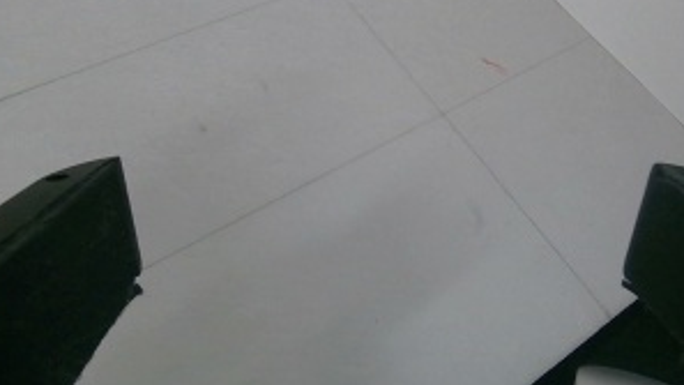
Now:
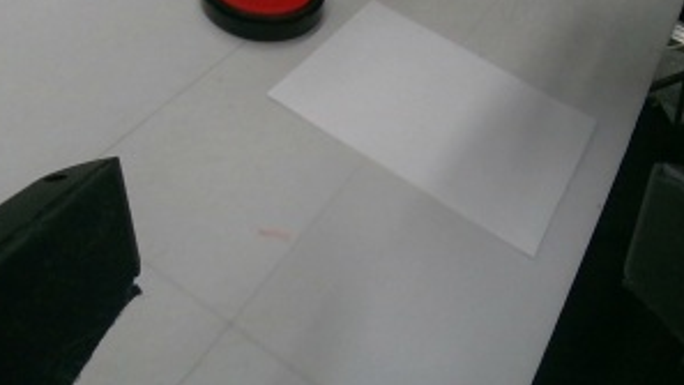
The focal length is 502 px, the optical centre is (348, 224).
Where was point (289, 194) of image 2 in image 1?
[515, 41]
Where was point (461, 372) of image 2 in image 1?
[626, 222]
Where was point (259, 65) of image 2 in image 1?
out of view
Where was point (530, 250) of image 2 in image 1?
out of view
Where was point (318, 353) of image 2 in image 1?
[507, 160]
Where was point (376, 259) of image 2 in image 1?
[577, 113]
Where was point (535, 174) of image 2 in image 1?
out of view
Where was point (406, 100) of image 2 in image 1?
[644, 2]
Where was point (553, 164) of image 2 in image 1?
out of view
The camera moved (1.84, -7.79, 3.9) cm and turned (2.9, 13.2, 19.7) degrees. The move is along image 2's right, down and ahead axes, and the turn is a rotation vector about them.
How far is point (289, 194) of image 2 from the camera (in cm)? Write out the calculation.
In image 1: (515, 41)
Lens distortion: small
With the camera's turn undone = (515, 41) rotated by (-2.9, -13.2, -19.7) degrees = (332, 51)
Parallax in y = 51 - 194 = -143 px
Pixels from centre = 51 - 224 = -173 px
Depth = (focal length × move down - pixels from centre × move ahead) / parallax = (502 × (-7.79) - (-173) × 3.9) / (-143) = (-3910.58 - (-674.7)) / (-143) = -3235.88 / (-143) = 22.6 cm
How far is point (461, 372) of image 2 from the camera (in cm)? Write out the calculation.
In image 1: (626, 222)
Lens distortion: small
With the camera's turn undone = (626, 222) rotated by (-2.9, -13.2, -19.7) degrees = (480, 180)
Parallax in y = 180 - 372 = -192 px
Pixels from centre = 180 - 224 = -44 px
Depth = (focal length × move down - pixels from centre × move ahead) / parallax = (502 × (-7.79) - (-44) × 3.9) / (-192) = (-3910.58 - (-171.6)) / (-192) = -3738.98 / (-192) = 19.5 cm
